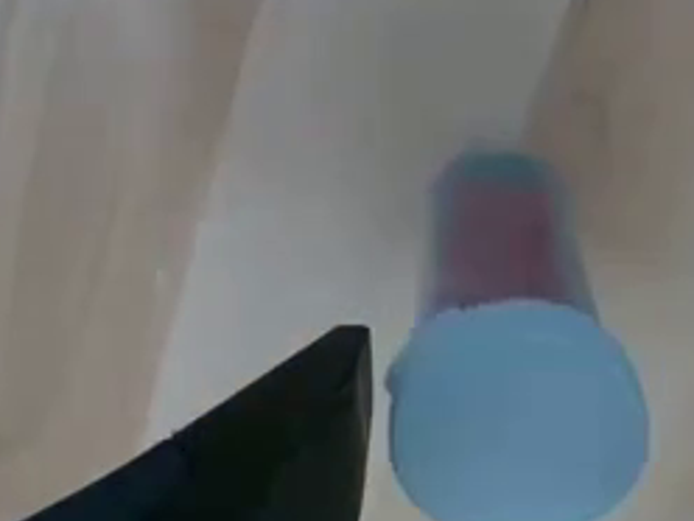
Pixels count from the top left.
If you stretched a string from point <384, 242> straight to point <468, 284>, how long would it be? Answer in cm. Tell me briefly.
5.0 centimeters
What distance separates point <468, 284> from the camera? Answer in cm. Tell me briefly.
Its depth is about 9.7 centimeters.
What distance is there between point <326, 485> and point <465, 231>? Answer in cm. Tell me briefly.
roughly 4.1 centimeters
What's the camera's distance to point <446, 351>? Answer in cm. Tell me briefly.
9.1 centimeters from the camera.
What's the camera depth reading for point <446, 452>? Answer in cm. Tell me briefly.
Close to 9.3 centimeters.
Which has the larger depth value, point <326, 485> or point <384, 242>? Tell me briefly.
Point <384, 242> lies farther out.
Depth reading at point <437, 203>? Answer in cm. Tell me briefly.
About 13.7 centimeters from the camera.
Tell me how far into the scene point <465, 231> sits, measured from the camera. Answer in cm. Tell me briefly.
It's roughly 11.5 centimeters from the lens.
